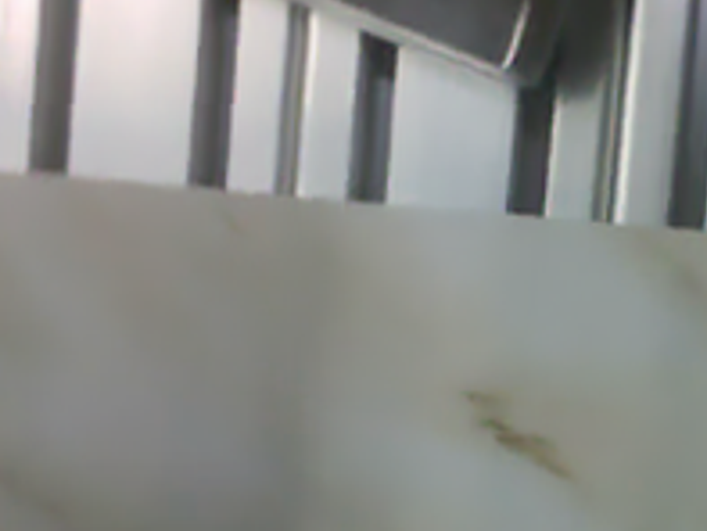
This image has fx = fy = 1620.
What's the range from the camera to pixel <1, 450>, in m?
0.429
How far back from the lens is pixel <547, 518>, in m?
0.396
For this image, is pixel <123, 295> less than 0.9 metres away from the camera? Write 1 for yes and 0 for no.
1
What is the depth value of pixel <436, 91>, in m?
0.409
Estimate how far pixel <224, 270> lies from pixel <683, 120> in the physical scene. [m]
0.120
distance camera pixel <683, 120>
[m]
0.395
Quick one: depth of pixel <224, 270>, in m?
0.418
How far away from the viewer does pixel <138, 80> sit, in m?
0.427
